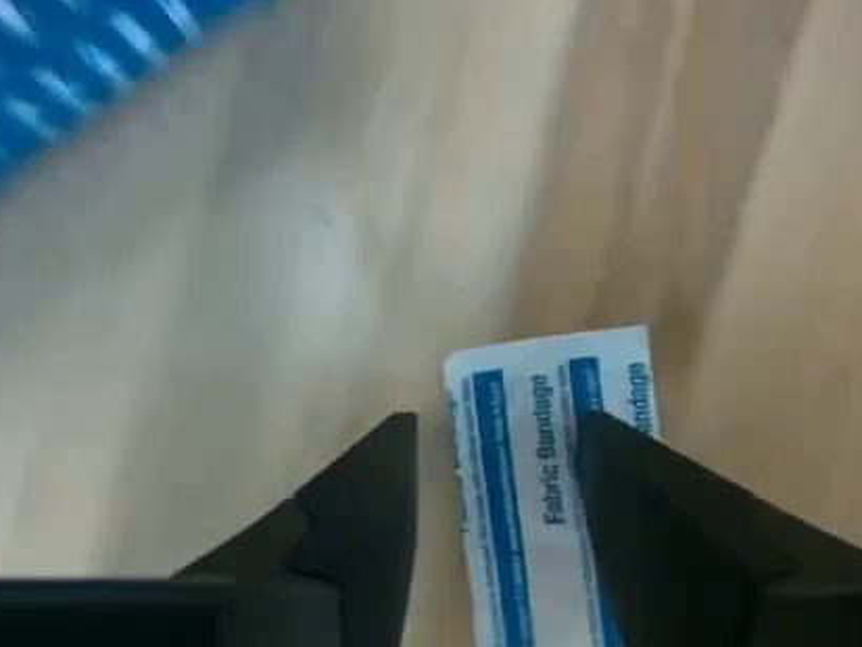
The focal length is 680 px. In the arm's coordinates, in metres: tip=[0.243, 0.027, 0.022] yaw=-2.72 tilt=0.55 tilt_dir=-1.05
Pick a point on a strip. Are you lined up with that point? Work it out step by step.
Strip: at (545, 495)
Spot straight below the gripper: (502, 448)
Gap right in the picture ≈ 0.007 m
Gap up in the picture ≈ -0.008 m
Picture right, in the arm's axes = (cos(yaw), sin(yaw)) = (cos(-2.72), sin(-2.72)) = (-0.912, -0.409)
Picture up, in the arm's axes = (-sin(yaw), cos(yaw)) = (0.409, -0.912)
Move = gap right × picture right + gap up × picture up = 0.007 × (-0.912, -0.409) + (-0.008) × (0.409, -0.912) = (-0.010, 0.004) m
New position = tip + move = (0.243, 0.027) + (-0.010, 0.004) = (0.233, 0.031) m
Distance to move = √((-0.010)² + 0.004²) = 0.011 m
Lined up (within 0.02 m)? 0.011 < 0.02, so yes
